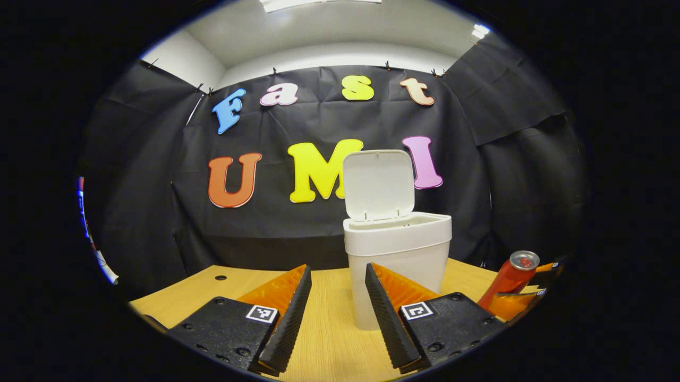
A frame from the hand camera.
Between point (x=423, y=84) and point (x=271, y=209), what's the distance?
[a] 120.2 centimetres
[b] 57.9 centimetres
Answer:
a
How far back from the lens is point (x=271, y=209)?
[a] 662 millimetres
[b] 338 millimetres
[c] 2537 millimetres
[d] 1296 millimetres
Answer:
a
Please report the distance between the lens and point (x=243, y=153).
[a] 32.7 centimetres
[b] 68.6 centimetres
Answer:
b
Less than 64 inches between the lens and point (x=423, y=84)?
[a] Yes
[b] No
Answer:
a
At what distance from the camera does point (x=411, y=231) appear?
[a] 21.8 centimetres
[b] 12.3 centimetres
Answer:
a
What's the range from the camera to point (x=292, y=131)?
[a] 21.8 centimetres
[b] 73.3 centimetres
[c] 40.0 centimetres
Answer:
b
